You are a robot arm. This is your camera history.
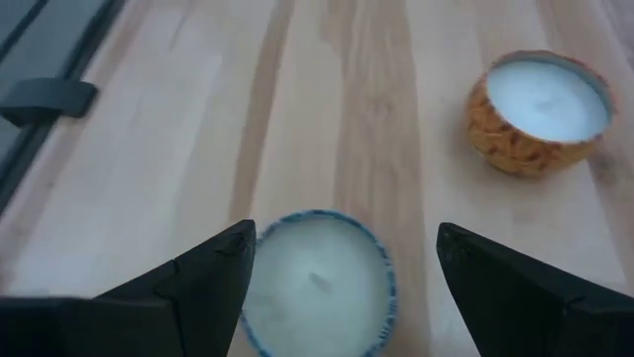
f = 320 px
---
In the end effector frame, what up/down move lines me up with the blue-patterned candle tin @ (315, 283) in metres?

Down: 0.024 meters.

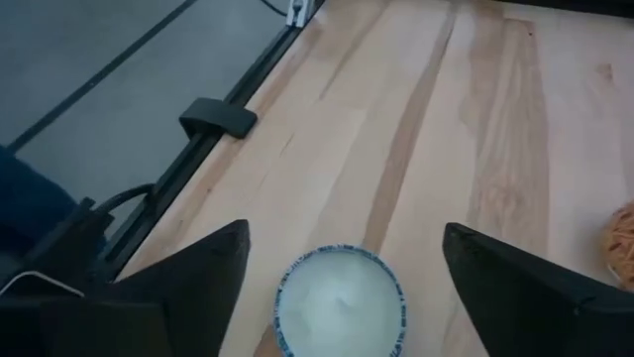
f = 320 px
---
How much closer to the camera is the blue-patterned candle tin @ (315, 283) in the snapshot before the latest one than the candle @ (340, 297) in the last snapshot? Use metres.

0.059 meters.

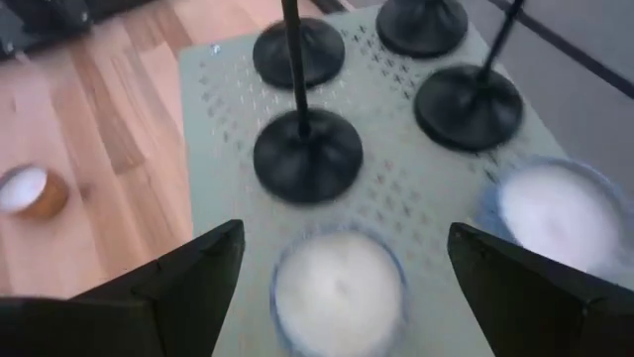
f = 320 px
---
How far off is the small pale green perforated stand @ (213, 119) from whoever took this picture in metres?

~0.224 meters.

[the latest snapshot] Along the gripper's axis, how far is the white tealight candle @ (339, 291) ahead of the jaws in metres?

~0.015 meters.

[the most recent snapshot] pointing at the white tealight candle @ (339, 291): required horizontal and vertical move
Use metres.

Left: 0.001 meters, down: 0.036 meters.

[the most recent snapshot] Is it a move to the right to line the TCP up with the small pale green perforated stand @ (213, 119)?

No.

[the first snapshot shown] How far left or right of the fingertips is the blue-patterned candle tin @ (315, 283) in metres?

Left: 0.011 meters.

